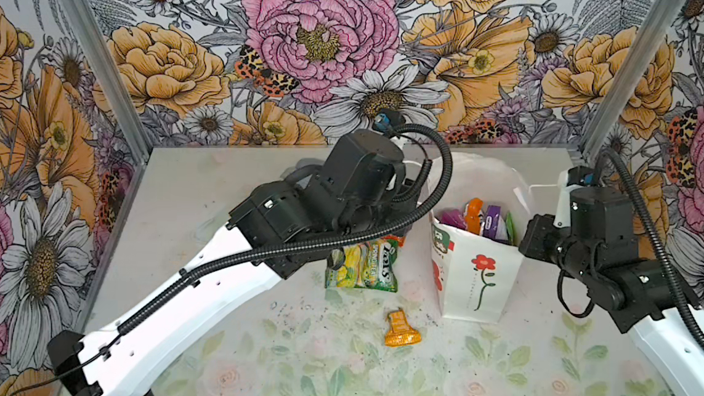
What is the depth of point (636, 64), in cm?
105.6
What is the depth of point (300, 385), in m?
0.851
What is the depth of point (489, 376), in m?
0.867
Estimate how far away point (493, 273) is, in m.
0.789
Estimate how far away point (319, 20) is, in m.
0.992
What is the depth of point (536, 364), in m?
0.879
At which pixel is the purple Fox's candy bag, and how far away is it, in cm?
(490, 219), 85.7 cm
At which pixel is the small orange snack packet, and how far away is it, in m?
(400, 334), 0.900 m
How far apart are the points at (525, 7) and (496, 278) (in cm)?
58.0
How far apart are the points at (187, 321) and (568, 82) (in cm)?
105.3
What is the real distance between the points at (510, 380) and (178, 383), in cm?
60.9
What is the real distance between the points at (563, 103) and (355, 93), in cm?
52.9
